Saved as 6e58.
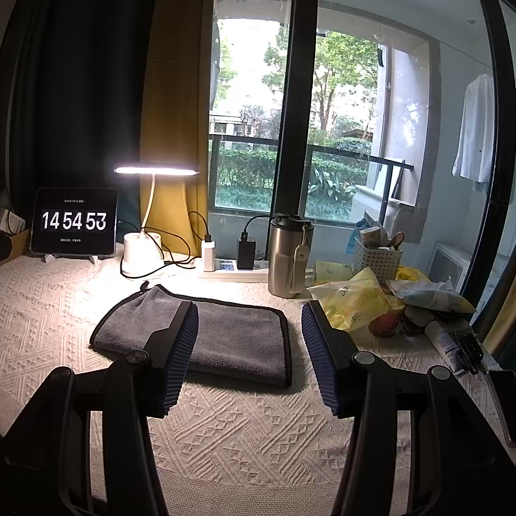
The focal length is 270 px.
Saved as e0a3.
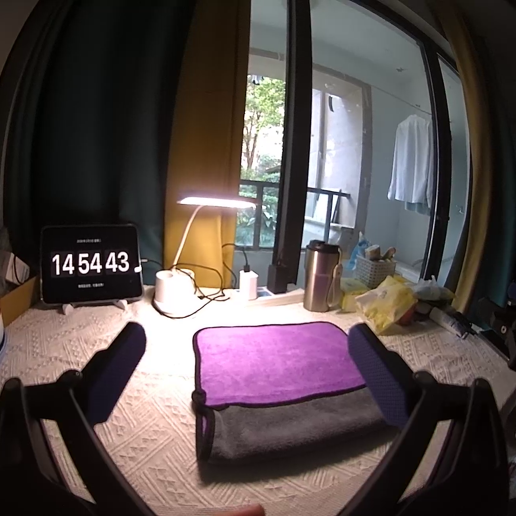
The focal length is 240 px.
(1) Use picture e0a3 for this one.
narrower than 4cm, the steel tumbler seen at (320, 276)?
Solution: no
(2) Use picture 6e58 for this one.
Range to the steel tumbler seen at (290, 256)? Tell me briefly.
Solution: 51.7cm from the camera.
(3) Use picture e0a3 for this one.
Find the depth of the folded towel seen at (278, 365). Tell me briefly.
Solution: The depth is 35.6cm.
